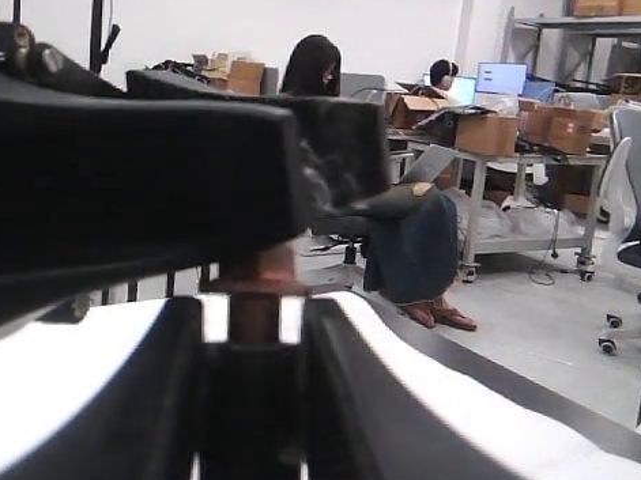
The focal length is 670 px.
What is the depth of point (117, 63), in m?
4.77
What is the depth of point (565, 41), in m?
6.29
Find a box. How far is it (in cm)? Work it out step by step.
Pixel: (490, 135)
Edge pixels: (484, 154), (489, 115)
Apparent span = √((489 − 484)² + (154 − 115)²) = 39 px
True span ≈ 20.6 cm
Depth = focal length × true span ÷ apparent span = 670 × 20.6 ÷ 39 = 353.9 cm
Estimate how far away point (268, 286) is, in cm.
10.7
